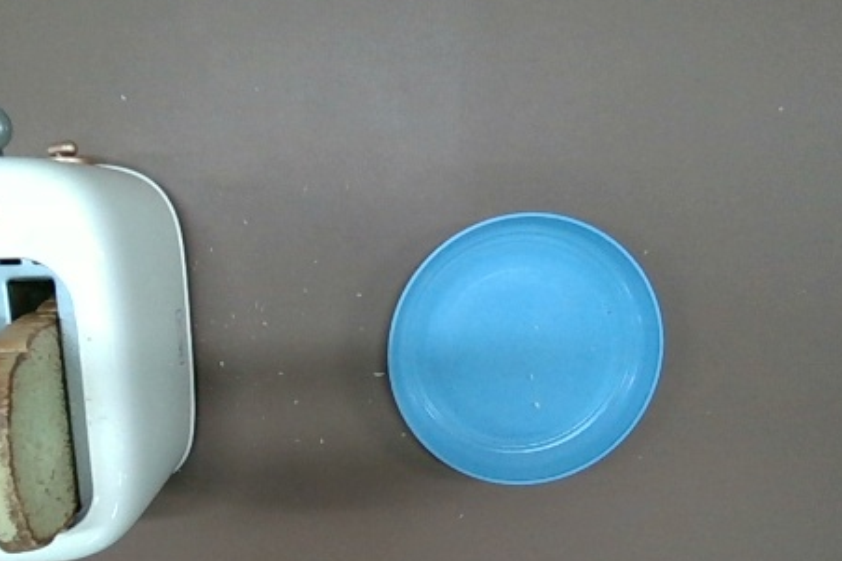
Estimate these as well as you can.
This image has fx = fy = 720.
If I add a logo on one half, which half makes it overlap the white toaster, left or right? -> left
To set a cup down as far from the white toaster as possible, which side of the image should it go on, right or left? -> right
